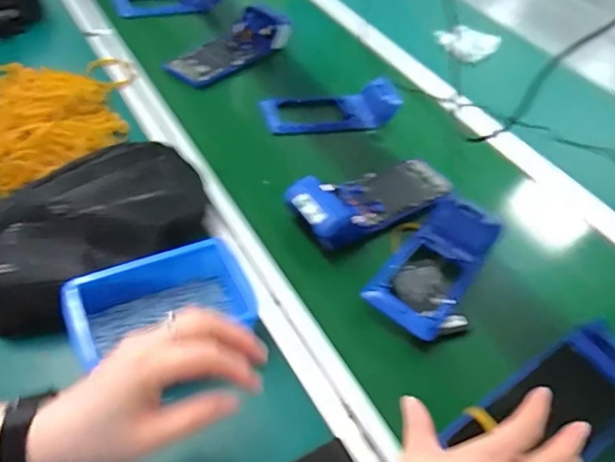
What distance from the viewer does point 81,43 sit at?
814 millimetres

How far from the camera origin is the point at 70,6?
0.814 m

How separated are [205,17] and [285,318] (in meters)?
0.658

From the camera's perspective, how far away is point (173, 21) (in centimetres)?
91.5

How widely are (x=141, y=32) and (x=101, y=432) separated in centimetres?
78.3

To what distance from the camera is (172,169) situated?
54.6cm

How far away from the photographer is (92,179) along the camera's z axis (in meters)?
0.497

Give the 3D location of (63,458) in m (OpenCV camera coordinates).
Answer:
(-0.141, 0.131, 0.299)

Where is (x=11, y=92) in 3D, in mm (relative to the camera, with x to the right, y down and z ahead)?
(-351, -165, 617)

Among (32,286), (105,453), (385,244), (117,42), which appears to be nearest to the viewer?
(105,453)

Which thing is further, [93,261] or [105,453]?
[93,261]

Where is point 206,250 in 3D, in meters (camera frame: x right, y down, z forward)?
(-0.095, 0.018, 0.485)

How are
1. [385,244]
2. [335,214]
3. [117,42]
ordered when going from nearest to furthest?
[335,214], [385,244], [117,42]

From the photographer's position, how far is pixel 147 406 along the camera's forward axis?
30.3 centimetres

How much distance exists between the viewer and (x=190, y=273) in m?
0.497

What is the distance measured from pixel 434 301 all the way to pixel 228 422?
0.238 m

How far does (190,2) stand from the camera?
3.074 feet

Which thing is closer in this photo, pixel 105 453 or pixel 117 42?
pixel 105 453

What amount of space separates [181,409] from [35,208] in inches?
10.39

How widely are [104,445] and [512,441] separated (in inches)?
10.09

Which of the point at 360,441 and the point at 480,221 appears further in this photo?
the point at 480,221

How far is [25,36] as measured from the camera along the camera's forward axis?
783mm

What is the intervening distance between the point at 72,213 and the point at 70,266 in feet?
0.191
